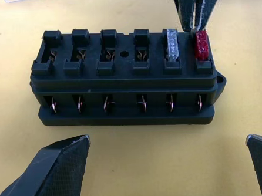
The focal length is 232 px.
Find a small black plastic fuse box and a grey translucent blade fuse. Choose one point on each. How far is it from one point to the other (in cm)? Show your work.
Small black plastic fuse box: pixel (126, 78), depth ≈ 11.4 cm
Grey translucent blade fuse: pixel (170, 44), depth ≈ 11.9 cm
Difference in the image plane ≈ 2.9 cm
Depth difference = 11.9 − 11.4 = 0.5 cm
Straight-line distance = √(difference in the image plane² + depth difference²) = √(2.9² + 0.5²) = 2.9 cm
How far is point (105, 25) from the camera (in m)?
0.176
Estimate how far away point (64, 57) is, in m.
0.122
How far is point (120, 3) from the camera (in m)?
0.191
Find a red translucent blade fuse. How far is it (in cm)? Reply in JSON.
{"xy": [201, 44], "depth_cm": 11.7}
